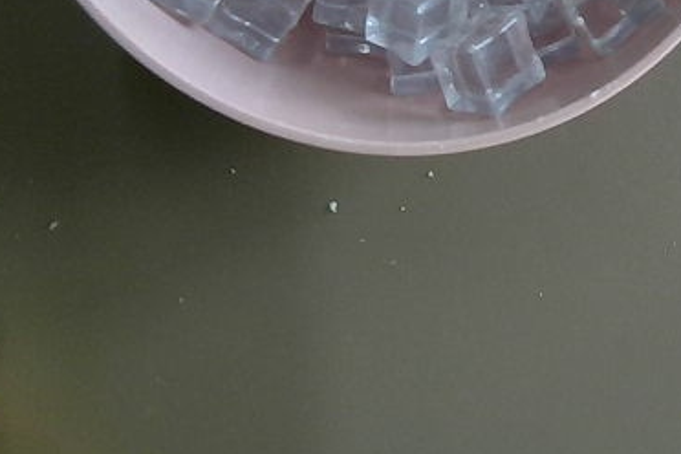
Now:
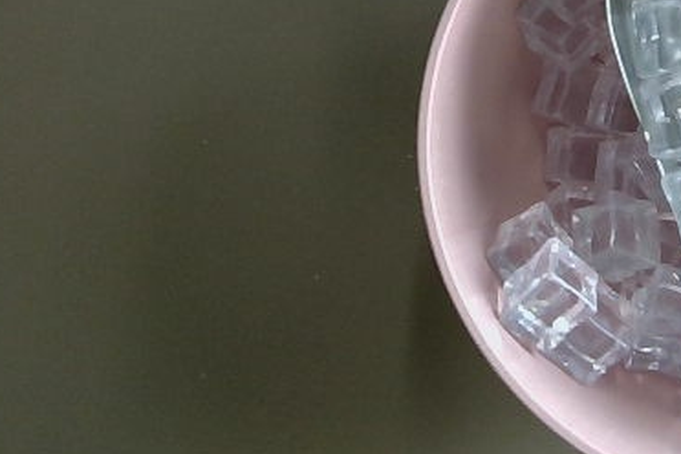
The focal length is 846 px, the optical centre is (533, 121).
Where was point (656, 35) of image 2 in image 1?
out of view
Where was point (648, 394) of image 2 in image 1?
[349, 74]
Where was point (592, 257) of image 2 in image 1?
out of view
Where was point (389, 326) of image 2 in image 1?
[100, 38]
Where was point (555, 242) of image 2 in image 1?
out of view
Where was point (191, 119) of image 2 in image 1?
out of view
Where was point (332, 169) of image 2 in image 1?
out of view
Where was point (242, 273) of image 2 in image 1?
out of view
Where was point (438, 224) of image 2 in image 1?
out of view
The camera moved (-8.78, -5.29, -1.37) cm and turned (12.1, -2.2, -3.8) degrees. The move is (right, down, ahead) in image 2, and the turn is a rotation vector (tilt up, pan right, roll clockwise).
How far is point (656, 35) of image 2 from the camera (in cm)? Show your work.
Same point in image 1: out of view, so can't triangulate
Depth by eye ≈ 25.0 cm
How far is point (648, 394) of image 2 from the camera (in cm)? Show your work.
Same point in image 1: (349, 74)
Lens distortion: small
Corrected for the turn = (349, 74) rotated by (-12.1, 2.2, 3.8) degrees = (379, 242)
Disparity in x = 379 − 648 = -269 px
Pixels from centre = 379 − 533 = -154 px
Depth = (focal length × move right − pixels from centre × move ahead) / disparity = (846 × (-8.78) − (-154) × (-1.37)) / (-269) = (-7427.88 − 210.98) / (-269) = -7638.86 / (-269) = 28.4 cm
